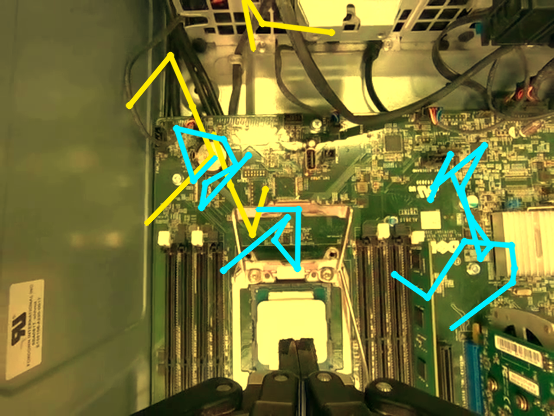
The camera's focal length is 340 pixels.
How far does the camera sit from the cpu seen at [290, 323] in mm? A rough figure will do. Maybe 214 millimetres.
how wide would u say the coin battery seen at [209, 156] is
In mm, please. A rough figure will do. Probably around 23 millimetres.
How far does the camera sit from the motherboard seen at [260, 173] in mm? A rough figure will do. I'd say 233 millimetres.
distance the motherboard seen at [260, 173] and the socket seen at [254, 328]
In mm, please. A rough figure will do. Somewhere around 101 millimetres.
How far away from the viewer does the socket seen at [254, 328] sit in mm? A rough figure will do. Looks like 220 millimetres.
